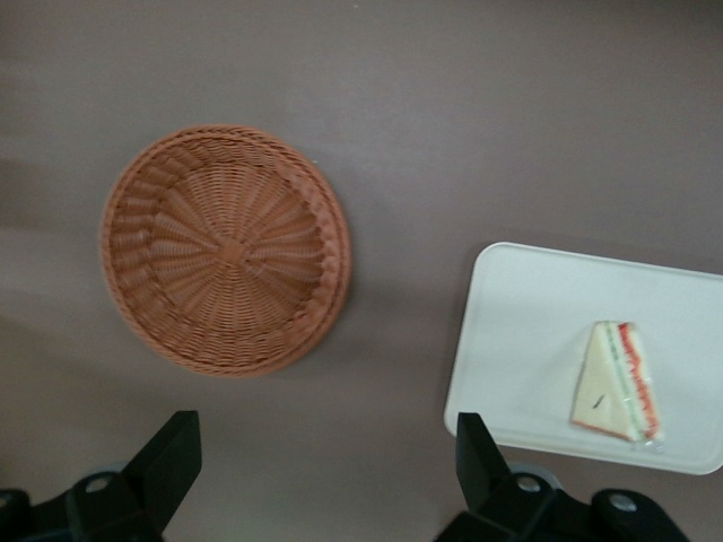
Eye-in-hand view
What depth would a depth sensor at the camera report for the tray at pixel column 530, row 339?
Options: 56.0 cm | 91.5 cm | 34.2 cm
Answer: 56.0 cm
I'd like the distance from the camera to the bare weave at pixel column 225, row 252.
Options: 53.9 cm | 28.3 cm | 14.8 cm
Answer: 53.9 cm
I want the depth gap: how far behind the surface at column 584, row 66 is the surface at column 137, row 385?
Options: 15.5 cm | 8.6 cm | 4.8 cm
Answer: 8.6 cm
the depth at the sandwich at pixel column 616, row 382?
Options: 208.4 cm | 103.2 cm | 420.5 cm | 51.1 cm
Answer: 51.1 cm
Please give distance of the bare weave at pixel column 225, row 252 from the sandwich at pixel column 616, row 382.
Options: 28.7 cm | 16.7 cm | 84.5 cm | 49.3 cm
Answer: 49.3 cm
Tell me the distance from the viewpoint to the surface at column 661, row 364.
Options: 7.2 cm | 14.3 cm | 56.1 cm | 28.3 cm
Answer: 56.1 cm
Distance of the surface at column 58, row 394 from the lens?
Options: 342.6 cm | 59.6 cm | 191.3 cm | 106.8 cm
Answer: 59.6 cm
